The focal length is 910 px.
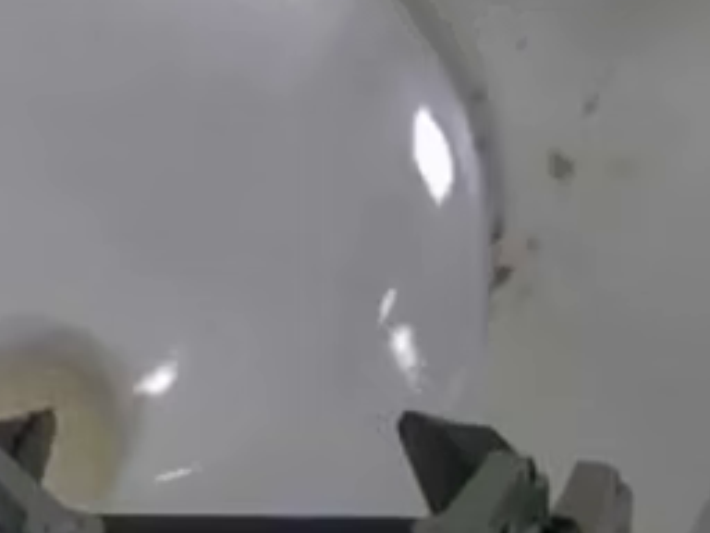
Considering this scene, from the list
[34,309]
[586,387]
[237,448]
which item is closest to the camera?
[34,309]

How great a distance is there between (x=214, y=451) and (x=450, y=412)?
0.11 metres

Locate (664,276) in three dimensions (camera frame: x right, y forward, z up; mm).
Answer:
(143, 465, -4)

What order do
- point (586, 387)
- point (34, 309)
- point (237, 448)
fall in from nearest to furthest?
point (34, 309) → point (237, 448) → point (586, 387)

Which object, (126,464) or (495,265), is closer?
(126,464)

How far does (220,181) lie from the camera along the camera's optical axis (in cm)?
38.8

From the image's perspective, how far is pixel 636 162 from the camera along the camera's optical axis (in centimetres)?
44.9

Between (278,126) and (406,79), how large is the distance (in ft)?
0.19

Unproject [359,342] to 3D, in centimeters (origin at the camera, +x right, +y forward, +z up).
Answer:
(0.0, 42.0, -3.4)

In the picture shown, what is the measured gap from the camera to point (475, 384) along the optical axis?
440mm

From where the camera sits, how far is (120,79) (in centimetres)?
36.5

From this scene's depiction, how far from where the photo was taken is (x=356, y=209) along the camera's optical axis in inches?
15.98

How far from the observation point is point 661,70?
44.4 cm

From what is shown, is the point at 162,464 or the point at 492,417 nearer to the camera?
the point at 162,464

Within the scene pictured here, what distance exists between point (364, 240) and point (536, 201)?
85mm

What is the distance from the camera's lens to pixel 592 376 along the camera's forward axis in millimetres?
463

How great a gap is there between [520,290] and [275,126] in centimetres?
14.1

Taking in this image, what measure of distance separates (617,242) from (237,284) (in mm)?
182

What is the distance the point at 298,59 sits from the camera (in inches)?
15.01

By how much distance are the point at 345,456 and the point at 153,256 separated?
0.13 metres

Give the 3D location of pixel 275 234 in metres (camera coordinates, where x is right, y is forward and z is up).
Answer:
(-0.035, 0.399, 0.014)

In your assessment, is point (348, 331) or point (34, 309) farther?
point (348, 331)

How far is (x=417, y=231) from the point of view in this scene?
16.29 inches
